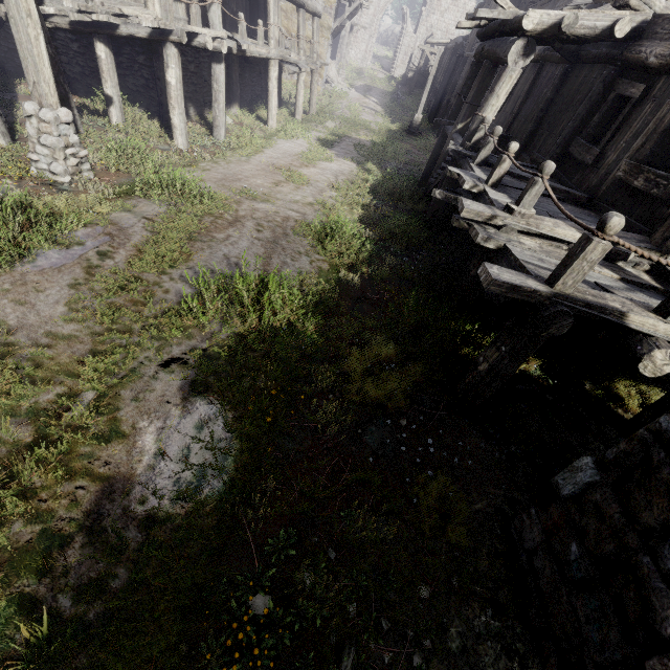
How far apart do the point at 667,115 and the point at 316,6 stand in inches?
746

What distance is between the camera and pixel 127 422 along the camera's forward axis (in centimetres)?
309

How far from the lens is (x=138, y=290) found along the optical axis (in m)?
4.56

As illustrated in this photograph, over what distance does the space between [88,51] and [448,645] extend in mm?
17583

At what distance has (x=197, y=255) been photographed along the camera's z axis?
550 centimetres

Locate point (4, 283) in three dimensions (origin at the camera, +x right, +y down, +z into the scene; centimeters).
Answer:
(-399, -63, 405)

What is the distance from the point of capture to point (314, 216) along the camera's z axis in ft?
26.2

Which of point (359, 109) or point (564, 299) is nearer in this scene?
point (564, 299)

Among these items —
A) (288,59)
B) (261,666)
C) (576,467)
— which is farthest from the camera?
(288,59)

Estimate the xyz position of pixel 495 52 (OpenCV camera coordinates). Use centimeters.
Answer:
(407, -715, 849)

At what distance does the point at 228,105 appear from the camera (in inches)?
613

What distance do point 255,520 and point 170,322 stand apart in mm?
2480

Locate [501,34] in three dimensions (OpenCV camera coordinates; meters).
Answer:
(4.44, -7.99, 8.90)

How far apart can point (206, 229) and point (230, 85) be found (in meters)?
13.1

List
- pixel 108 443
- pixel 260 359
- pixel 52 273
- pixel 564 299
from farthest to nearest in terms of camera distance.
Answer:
pixel 52 273 > pixel 260 359 > pixel 564 299 > pixel 108 443

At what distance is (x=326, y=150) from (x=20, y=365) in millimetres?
13302

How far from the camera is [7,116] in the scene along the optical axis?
8719 mm

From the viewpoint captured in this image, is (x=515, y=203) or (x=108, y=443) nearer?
(x=108, y=443)

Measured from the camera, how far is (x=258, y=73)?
17.6 metres

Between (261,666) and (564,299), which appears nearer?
(261,666)

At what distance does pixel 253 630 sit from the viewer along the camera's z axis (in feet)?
7.76

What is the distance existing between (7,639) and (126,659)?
0.68m

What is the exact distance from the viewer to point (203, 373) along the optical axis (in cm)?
369
